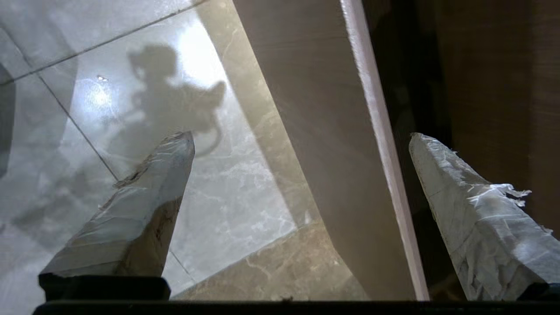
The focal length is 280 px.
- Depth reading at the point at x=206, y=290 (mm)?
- 688mm.
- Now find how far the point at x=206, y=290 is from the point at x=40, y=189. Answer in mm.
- 411mm.
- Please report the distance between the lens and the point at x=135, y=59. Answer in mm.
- 517mm.
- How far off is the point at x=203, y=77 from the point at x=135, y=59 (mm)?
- 123mm.
